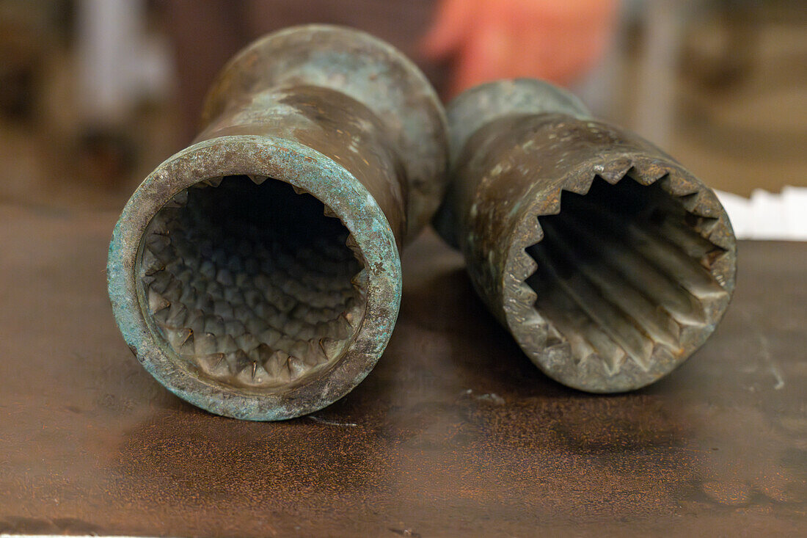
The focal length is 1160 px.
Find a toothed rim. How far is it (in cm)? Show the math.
Location: (298, 177)
Edges: (131, 199), (386, 344)
Apparent span = √((386 − 131)² + (344 − 199)²) = 293 px
True span ≈ 11.1 cm
Distance from the camera = focal length × true span / apparent span = 1160 × 11.1 / 293 = 43.9 cm
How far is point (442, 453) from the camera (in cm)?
45.5
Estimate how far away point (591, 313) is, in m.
0.536
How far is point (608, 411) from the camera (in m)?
0.488
